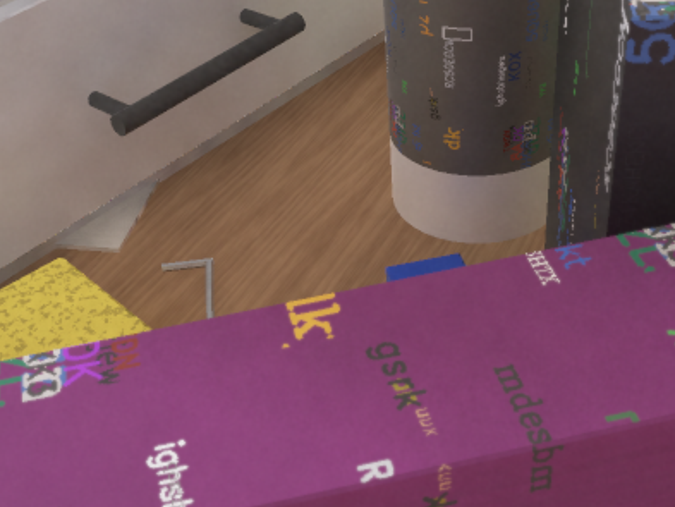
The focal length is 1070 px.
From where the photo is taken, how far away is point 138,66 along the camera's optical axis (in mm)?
534

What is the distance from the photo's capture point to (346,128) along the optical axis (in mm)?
623

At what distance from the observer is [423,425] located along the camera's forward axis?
0.214m

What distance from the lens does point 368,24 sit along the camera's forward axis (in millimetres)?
666

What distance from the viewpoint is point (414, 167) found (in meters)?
0.519

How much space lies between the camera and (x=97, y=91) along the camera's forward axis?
0.518 m

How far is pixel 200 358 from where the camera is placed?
23.3 centimetres

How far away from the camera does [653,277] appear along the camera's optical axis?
244mm

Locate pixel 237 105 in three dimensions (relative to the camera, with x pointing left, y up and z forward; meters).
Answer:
(0.056, 0.083, 0.601)

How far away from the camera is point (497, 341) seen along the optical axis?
0.231 metres
